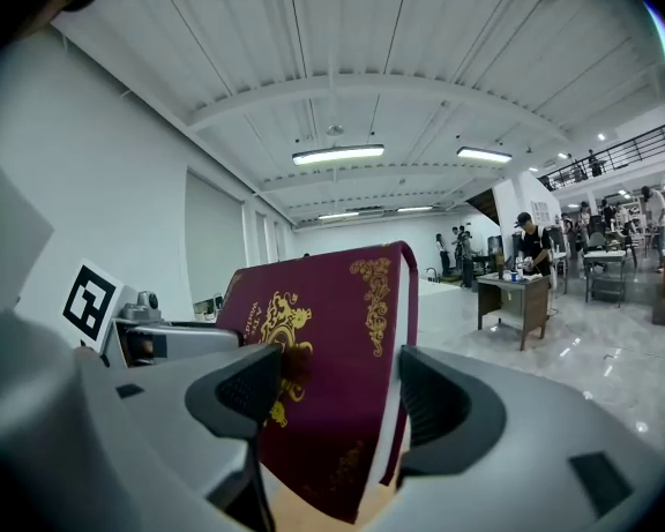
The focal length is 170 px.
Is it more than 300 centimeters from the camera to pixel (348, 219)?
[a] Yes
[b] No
a
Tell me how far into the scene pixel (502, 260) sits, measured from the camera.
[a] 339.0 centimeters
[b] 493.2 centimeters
a
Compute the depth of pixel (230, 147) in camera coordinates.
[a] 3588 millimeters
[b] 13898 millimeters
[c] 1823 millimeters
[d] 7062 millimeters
c
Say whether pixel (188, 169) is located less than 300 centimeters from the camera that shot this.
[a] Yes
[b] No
a
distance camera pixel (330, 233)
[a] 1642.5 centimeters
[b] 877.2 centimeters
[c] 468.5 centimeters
c
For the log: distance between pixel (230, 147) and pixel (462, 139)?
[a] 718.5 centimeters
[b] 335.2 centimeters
b
